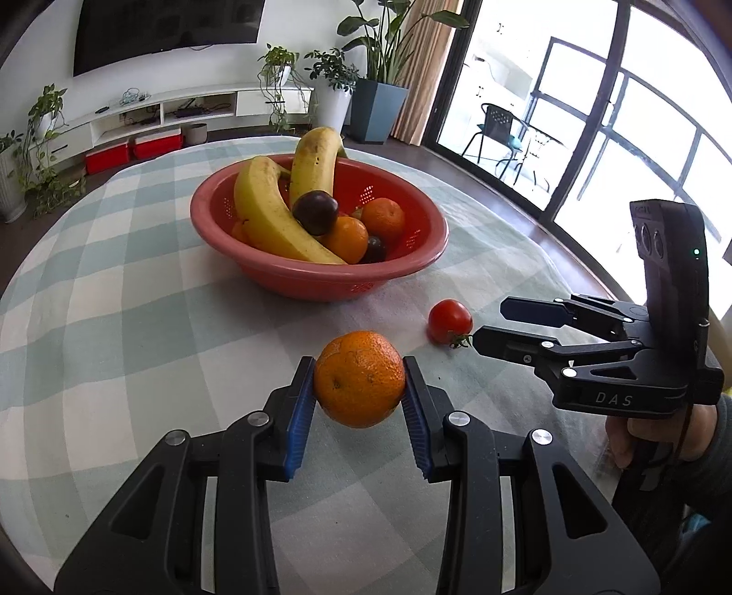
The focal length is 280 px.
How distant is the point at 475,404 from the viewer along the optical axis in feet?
0.549

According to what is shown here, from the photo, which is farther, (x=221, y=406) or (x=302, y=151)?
(x=302, y=151)

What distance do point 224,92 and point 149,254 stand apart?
5.704 feet

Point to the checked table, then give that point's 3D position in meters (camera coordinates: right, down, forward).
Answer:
[137,343], at (-0.143, 0.033, 0.142)

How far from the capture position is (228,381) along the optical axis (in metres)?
0.146

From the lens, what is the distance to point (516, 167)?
7.698 ft

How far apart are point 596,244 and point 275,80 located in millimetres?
2563

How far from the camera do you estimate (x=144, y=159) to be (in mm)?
1308

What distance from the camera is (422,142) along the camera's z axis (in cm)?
245.1

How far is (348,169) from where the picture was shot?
271 millimetres

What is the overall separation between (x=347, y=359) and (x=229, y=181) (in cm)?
19.5

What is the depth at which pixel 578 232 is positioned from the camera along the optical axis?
1668 mm

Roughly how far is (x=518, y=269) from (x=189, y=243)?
13.75 inches

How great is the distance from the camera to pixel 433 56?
5.590 ft

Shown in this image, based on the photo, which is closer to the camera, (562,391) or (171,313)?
(562,391)

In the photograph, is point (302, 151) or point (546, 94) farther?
point (546, 94)

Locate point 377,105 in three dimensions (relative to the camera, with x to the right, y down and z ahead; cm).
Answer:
(15.6, -142.8, 180.5)

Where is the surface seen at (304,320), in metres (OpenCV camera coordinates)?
(-0.036, 0.018, 0.190)
